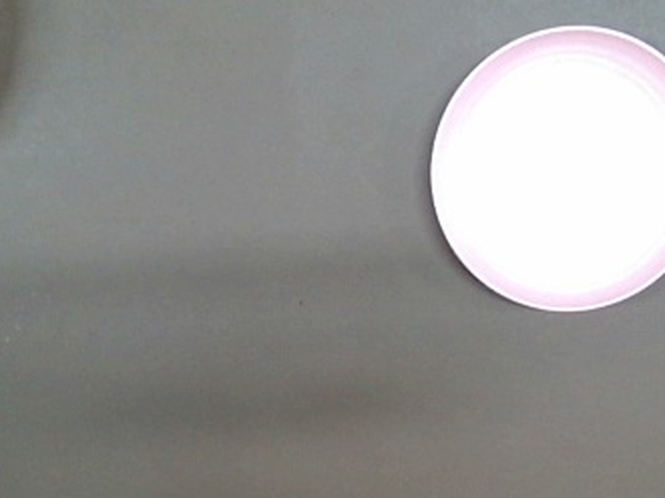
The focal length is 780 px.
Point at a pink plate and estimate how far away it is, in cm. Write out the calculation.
Position in the image: (571, 157)
Opposite edges: (572, 27), (572, 310)
Size in pixels = 310 - 27 = 283 px
Actual size ≈ 19.8 cm
Distance from the camera = focal length × actual size / size in pixels = 780 × 19.8 / 283 = 54.6 cm
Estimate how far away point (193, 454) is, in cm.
63.9
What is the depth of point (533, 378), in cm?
60.9
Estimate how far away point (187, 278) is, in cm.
60.2
